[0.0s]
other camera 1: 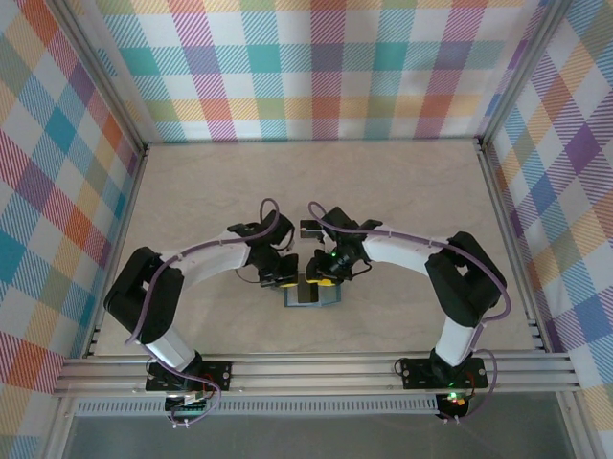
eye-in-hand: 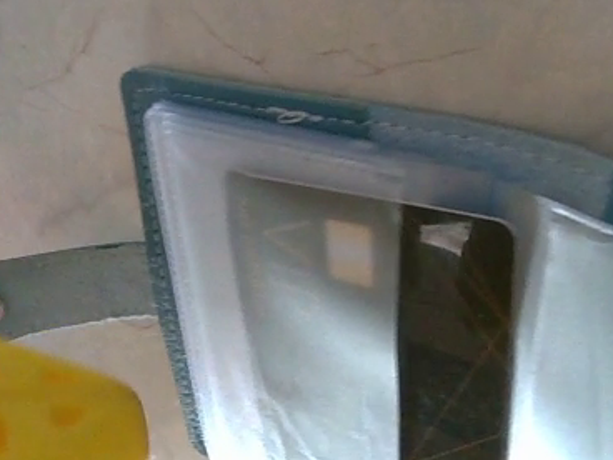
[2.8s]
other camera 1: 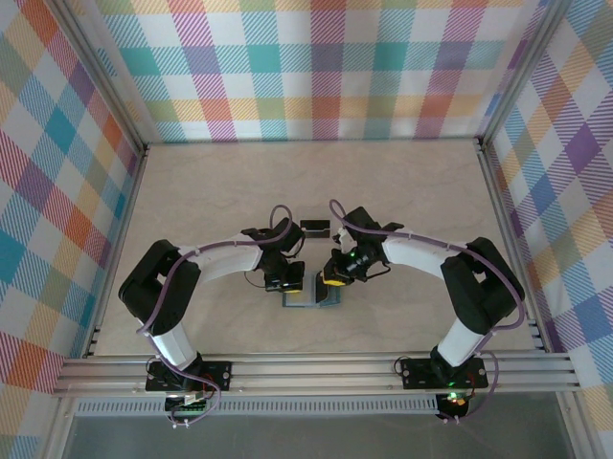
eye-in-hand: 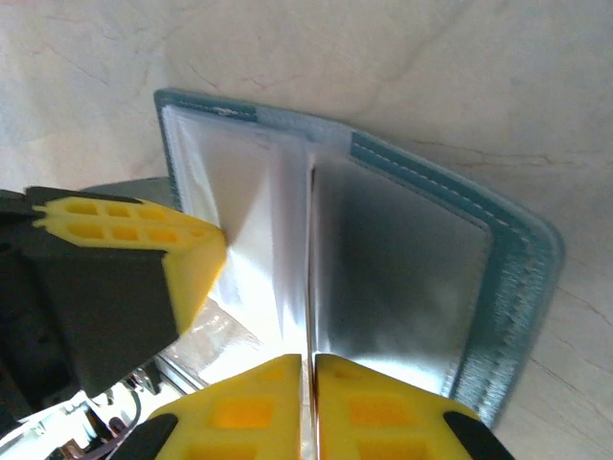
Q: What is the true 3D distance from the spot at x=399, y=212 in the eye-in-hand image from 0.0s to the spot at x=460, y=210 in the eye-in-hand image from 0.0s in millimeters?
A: 10
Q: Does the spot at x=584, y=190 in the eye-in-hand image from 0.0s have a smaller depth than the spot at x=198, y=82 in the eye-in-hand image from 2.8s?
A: yes
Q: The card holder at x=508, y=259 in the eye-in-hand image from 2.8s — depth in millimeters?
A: 93
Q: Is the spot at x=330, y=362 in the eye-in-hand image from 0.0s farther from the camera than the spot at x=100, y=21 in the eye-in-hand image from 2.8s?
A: no
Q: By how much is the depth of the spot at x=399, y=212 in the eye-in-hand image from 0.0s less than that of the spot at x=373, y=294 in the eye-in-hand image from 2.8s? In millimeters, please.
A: 27
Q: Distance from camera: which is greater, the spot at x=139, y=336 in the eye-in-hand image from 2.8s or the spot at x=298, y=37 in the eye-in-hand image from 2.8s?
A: spot at x=139, y=336 in the eye-in-hand image from 2.8s
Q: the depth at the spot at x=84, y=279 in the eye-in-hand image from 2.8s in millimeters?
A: 107
